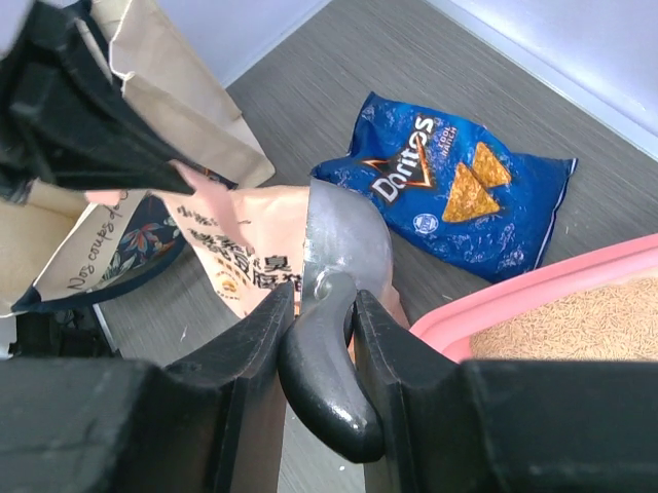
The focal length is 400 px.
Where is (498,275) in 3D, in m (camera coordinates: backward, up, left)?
(-0.453, -0.033, -0.189)

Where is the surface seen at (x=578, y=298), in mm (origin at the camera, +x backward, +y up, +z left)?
(-437, -57, -271)

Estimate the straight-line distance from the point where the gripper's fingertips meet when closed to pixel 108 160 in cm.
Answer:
14.6

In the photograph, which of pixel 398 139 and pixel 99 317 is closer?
pixel 398 139

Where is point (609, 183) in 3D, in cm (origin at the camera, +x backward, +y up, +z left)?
(-47.2, 7.4, -33.0)

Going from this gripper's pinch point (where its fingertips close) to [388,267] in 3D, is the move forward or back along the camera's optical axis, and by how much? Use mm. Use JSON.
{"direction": "forward", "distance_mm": 27}

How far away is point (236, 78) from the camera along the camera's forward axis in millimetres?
698

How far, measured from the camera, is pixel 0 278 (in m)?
0.43

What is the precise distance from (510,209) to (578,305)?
0.13 metres

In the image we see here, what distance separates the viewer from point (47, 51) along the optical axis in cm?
16.9

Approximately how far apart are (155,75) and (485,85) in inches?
16.95

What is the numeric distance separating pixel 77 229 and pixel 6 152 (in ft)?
0.91

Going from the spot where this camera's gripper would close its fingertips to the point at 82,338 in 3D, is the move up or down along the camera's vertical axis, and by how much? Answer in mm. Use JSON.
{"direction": "down", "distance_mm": 115}

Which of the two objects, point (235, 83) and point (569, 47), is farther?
point (235, 83)

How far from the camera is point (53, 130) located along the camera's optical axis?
0.17m

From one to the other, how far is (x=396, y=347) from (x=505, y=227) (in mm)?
404

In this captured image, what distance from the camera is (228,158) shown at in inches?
21.71

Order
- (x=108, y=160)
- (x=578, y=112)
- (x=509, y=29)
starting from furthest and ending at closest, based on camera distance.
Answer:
(x=509, y=29)
(x=578, y=112)
(x=108, y=160)

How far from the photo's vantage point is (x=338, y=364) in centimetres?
9.5

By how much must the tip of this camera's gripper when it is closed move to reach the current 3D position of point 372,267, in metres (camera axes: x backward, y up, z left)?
(-0.020, 0.009, -0.020)

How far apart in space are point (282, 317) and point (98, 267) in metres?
0.47

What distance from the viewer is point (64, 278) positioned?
455 millimetres

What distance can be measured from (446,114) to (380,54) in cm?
18.8

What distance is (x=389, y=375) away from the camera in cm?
7.1

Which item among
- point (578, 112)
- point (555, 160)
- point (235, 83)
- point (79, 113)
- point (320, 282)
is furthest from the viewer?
point (235, 83)

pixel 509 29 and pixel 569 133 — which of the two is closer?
pixel 569 133

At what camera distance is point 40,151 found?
0.634 feet
